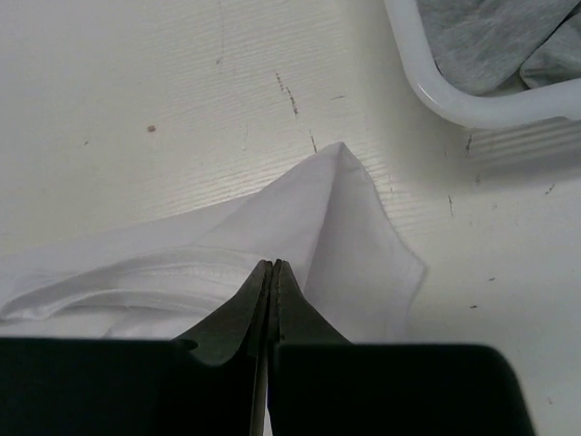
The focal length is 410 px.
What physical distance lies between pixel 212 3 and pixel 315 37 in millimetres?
87

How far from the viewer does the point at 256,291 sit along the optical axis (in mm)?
110

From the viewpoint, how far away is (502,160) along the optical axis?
0.902 ft

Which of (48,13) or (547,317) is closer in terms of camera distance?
(547,317)

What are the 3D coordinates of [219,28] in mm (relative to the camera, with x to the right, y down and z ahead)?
(-54, -146, 315)

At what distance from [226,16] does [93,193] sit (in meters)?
0.171

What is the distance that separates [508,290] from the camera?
10.45 inches

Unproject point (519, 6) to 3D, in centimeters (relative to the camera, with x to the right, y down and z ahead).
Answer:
(13.6, -12.5, 24.2)

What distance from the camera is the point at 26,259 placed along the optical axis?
12.51 inches

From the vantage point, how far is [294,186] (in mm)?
294

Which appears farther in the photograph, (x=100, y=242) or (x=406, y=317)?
(x=100, y=242)

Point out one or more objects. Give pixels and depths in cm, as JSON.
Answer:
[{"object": "cloth", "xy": [343, 214], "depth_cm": 28.6}]

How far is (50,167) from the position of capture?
1.063 feet

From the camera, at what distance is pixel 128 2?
33.0 centimetres

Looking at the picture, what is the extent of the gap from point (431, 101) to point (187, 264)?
0.654 ft

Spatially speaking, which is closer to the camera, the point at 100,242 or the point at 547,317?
the point at 547,317

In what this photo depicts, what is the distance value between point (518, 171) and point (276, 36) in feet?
0.647

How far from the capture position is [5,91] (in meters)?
0.337
